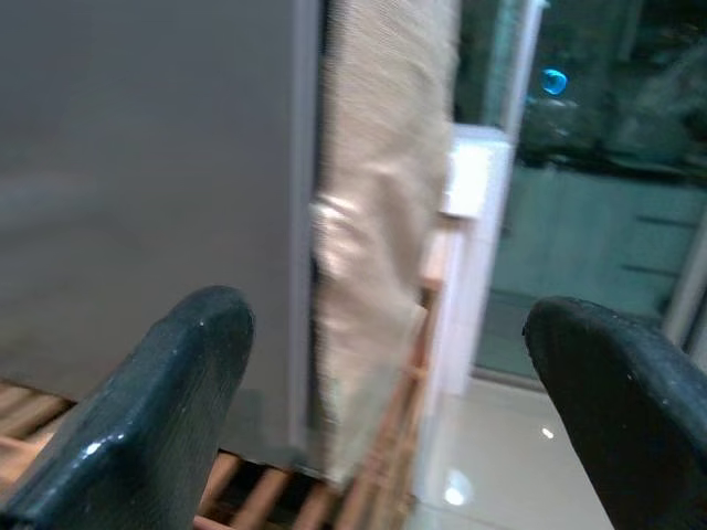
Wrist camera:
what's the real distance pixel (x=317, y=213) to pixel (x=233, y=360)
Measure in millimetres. 213 mm
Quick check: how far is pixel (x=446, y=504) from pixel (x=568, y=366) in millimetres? 1180 mm
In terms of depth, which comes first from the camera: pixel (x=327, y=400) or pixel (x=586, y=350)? Pixel (x=586, y=350)
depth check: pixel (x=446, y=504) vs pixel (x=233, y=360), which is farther Pixel (x=446, y=504)
